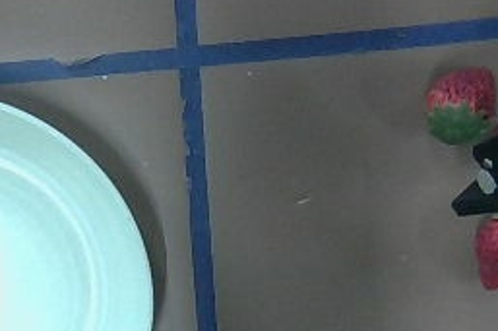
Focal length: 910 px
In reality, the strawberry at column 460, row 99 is 3 centimetres wide.
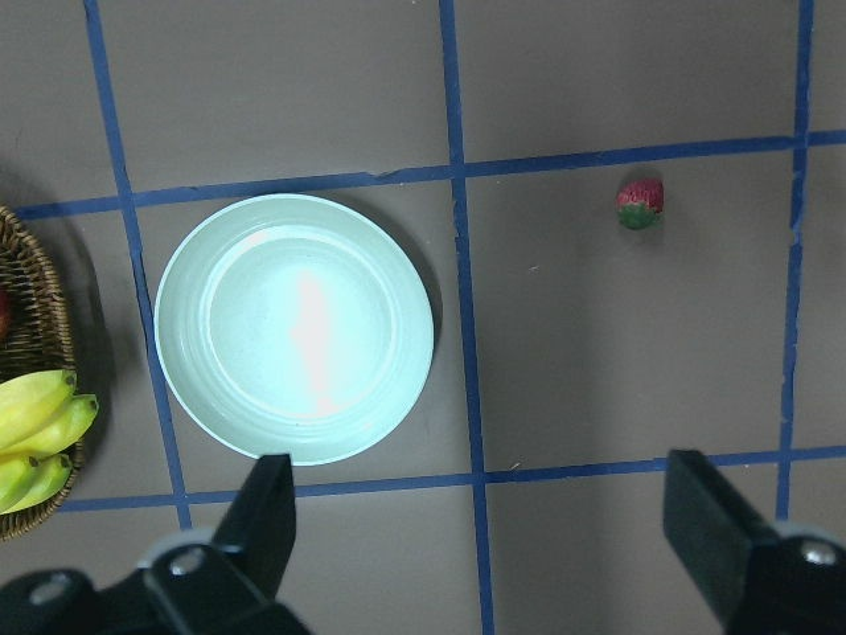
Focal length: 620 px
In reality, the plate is 20 centimetres wide.
